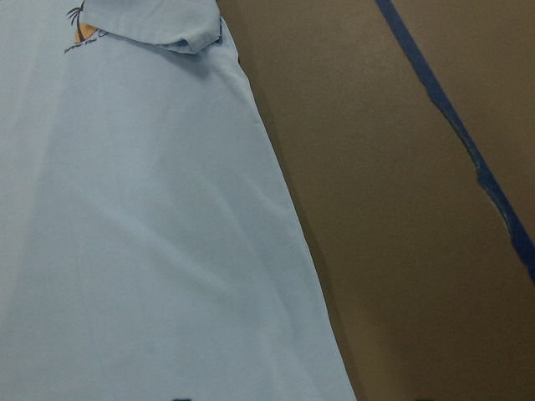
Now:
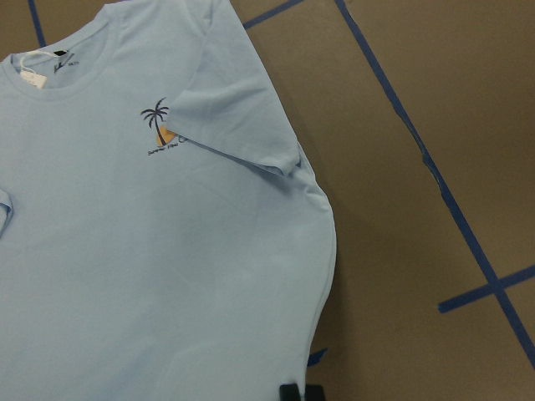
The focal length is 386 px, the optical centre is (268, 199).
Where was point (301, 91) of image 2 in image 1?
[288, 74]
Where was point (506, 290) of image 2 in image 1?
out of view
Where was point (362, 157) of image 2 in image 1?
[373, 172]
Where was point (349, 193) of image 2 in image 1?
[349, 230]
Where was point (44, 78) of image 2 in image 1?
out of view
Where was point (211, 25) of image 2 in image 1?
out of view
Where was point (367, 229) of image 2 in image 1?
[375, 293]
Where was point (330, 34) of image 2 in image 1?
out of view
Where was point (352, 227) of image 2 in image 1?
[350, 288]
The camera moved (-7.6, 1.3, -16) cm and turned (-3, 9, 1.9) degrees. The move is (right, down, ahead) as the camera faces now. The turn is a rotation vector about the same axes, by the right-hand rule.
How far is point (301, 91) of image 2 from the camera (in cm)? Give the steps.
Match in image 1: (288, 74)
Lens distortion: small
Without the rotation = (288, 74) rotated by (3, -9, -1.9) degrees = (222, 51)
Disparity in x = 222 - 301 = -79 px
Pixels from centre = 222 - 268 = -46 px
Depth = (focal length * move right - pixels from centre * move ahead) / disparity = (386 * (-7.6) - (-46) * (-16)) / (-79) = (-2933.6 - 736) / (-79) = -3669.6 / (-79) = 46.5 cm
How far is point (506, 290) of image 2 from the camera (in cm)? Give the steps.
Match in image 1: out of view, so can't triangulate
Estimated depth ~ 37.6 cm
